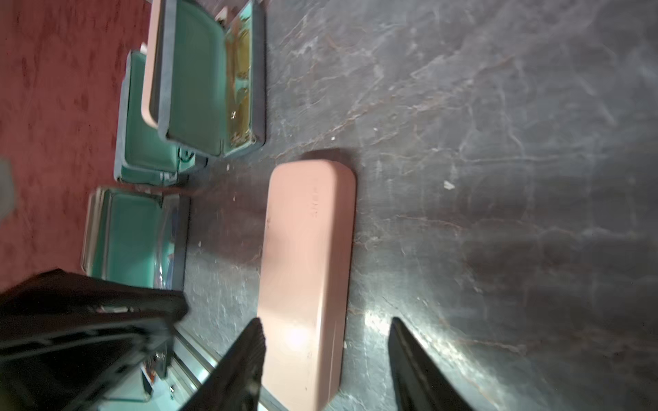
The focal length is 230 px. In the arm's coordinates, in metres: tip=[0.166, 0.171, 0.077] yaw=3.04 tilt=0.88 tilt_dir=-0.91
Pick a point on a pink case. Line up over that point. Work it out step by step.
Pink case: pixel (309, 220)
Going straight down, the gripper lands at: (396, 298)
Error right in the image: about -0.048 m
Error up in the image: about 0.046 m
Image right, in the arm's axes = (cos(yaw), sin(yaw)) = (cos(3.04), sin(3.04)) = (-0.995, 0.101)
Image up, in the arm's axes = (-sin(yaw), cos(yaw)) = (-0.101, -0.995)
Move = error right * image right + error up * image up = -0.048 * (-0.995, 0.101) + 0.046 * (-0.101, -0.995) = (0.043, -0.051) m
Target = tip + move = (0.166, 0.171) + (0.043, -0.051) = (0.209, 0.120) m
Distance to move = sqrt(0.043^2 + (-0.051)^2) = 0.067 m
Lined up before the move (within 0.02 m)? 0.067 >= 0.02, so no
